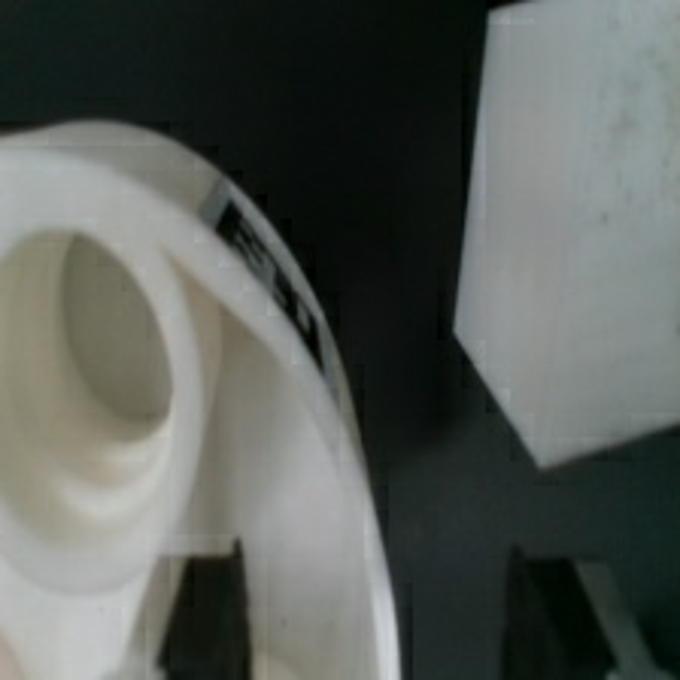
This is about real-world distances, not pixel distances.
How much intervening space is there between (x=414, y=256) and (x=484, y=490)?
0.113 feet

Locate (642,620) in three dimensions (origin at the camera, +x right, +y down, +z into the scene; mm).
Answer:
(73, 39, 118)

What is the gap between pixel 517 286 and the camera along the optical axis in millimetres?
75

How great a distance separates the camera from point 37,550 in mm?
65

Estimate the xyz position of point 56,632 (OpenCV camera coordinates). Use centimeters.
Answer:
(-5.5, 3.2, 9.1)

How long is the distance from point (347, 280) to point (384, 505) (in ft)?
0.10

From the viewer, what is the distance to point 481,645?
11.3 centimetres

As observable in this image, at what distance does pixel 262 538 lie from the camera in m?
0.09

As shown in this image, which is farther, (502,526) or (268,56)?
(502,526)

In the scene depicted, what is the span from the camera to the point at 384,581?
0.07 m

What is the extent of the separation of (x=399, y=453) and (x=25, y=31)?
0.266ft

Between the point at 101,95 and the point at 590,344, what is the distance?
81 mm

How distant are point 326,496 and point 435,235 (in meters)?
0.04

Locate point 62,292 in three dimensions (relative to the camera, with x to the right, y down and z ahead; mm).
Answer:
(-51, -4, 86)

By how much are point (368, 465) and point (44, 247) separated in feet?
0.21

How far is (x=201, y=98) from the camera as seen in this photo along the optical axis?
8.6cm

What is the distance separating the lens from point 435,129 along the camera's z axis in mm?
92

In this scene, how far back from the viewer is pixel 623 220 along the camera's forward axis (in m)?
0.06

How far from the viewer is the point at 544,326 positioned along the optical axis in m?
0.07

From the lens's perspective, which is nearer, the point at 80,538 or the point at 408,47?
the point at 80,538
